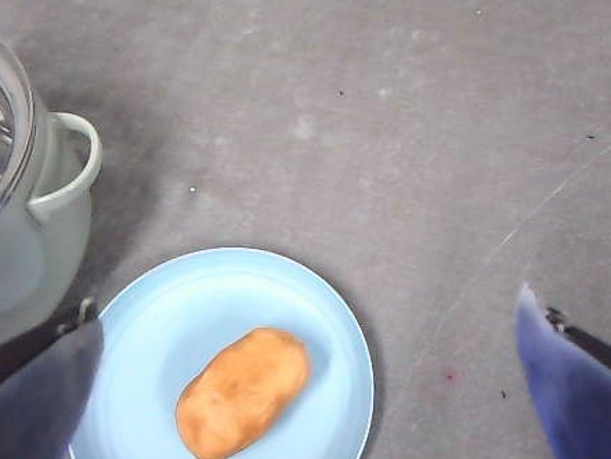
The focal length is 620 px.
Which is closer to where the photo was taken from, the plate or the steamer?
That would be the steamer.
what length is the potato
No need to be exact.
I'd put the potato at 9 cm.
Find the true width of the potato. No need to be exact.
5 cm wide.
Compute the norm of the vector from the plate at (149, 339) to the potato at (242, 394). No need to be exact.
They're about 10 cm apart.
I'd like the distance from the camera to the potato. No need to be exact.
37 cm, roughly.
